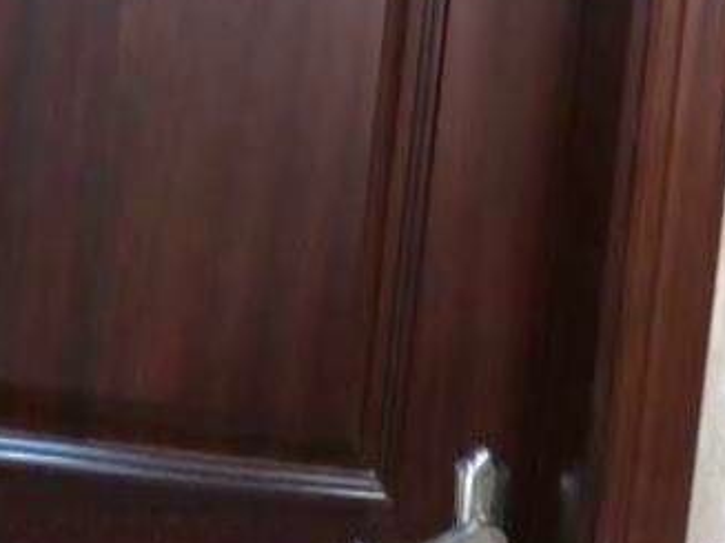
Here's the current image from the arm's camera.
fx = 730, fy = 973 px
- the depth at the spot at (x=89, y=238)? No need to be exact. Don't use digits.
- Twenty-two inches.
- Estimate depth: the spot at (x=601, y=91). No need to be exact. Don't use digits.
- Twenty-one inches.
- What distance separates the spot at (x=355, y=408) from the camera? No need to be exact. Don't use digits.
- Twenty-two inches.
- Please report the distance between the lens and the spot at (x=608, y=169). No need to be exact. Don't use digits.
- Twenty inches.
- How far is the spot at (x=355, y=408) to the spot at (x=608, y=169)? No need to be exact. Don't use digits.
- Nine inches.
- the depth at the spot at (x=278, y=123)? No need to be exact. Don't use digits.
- Twenty-two inches.
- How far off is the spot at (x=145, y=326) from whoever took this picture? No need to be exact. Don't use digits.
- Twenty-two inches.
